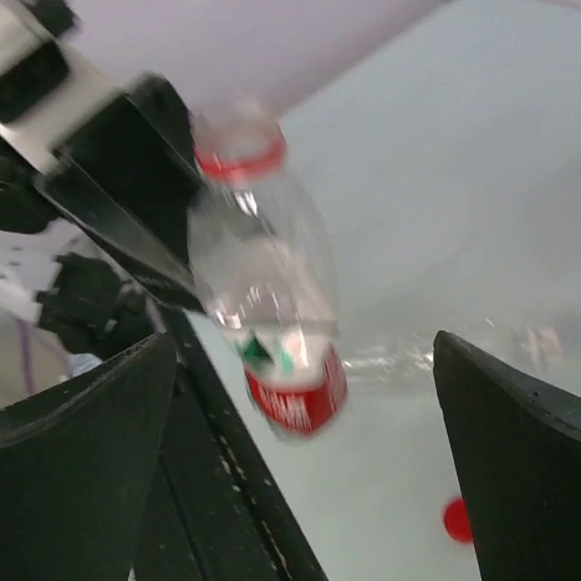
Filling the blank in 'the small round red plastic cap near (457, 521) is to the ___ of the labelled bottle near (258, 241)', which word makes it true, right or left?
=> right
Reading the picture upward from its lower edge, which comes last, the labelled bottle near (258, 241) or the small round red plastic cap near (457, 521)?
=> the labelled bottle
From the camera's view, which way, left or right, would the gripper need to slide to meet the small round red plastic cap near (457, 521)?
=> right
